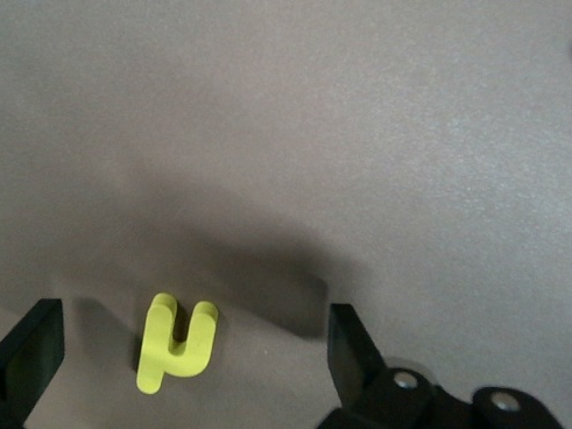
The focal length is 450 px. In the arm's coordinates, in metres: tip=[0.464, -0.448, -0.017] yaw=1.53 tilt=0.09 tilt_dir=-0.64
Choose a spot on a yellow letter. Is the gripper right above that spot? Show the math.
Yellow letter: pixel (172, 358)
Where the gripper would land: (196, 325)
Offset right in the picture ≈ -0.005 m
Offset up in the picture ≈ 0.000 m
Picture right, in the arm's axes = (cos(yaw), sin(yaw)) = (cos(1.53), sin(1.53)) = (0.041, 0.999)
Picture up, in the arm's axes = (-sin(yaw), cos(yaw)) = (-0.999, 0.041)
Move = offset right × picture right + offset up × picture up = -0.005 × (0.041, 0.999) + 0.000 × (-0.999, 0.041) = (0.000, -0.005) m
Target = tip + move = (0.464, -0.448) + (0.000, -0.005) = (0.464, -0.453) m
Distance to move = √(0.000² + (-0.005)²) = 0.005 m
Lined up (within 0.02 m)? 0.005 < 0.02, so yes
